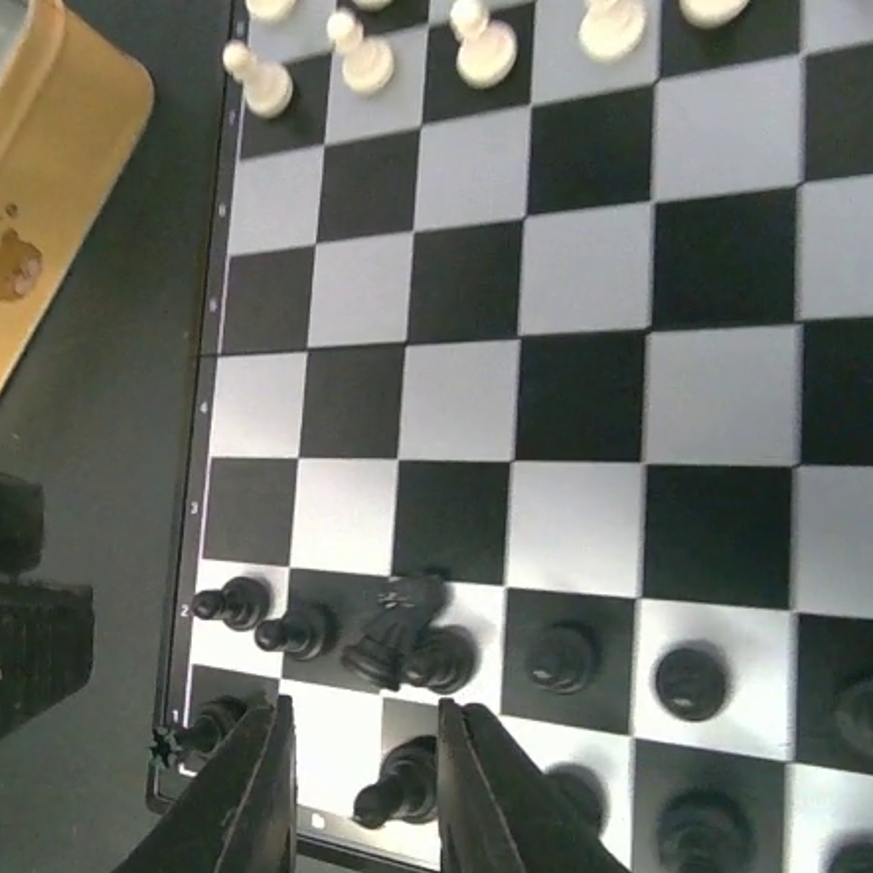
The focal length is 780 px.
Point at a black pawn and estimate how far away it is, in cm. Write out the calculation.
Pixel: (692, 680)
Opposite edges: (667, 708), (717, 658)
Apparent span = √((717 − 667)² + (708 − 658)²) = 71 px
True span ≈ 1.5 cm
Distance = focal length × true span / apparent span = 780 × 1.5 / 71 = 16.5 cm
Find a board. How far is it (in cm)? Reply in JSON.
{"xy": [599, 344], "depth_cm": 18.9}
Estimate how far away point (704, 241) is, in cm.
18.1
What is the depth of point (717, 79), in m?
0.184
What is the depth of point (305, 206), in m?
0.234
